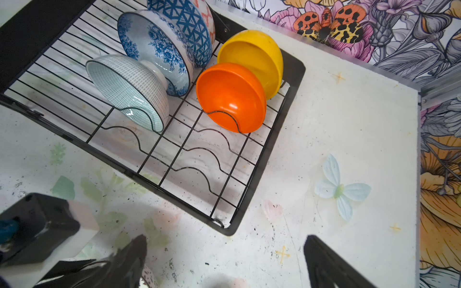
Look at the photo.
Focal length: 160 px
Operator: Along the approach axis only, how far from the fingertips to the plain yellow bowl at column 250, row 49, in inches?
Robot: 8.5 inches
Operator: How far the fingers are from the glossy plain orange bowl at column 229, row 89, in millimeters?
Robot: 216 millimeters
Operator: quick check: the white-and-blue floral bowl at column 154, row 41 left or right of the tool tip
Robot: Left
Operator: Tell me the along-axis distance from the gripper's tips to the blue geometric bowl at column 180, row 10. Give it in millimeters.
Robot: 211 millimeters
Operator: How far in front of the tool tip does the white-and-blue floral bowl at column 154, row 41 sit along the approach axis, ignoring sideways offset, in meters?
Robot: 0.254 meters
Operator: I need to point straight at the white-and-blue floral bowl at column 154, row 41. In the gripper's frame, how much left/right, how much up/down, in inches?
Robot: 4.5 inches to the left, then 4.8 inches up
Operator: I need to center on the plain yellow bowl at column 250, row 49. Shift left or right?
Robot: Right
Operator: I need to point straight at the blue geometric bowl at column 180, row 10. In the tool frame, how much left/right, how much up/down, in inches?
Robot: 2.3 inches to the left, then 5.9 inches up
